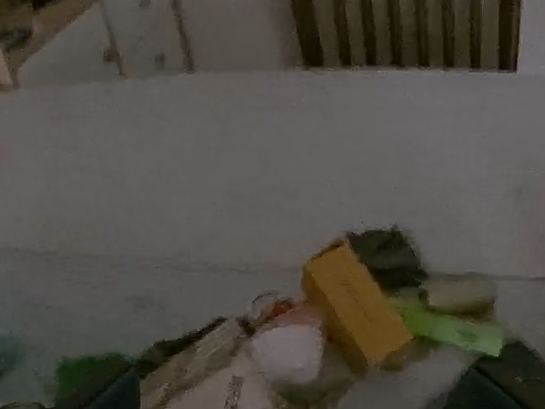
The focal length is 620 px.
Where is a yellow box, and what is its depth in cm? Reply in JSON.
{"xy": [362, 321], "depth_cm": 33.5}
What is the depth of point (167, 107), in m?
0.64
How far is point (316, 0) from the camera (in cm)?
115.7
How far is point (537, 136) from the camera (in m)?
0.51
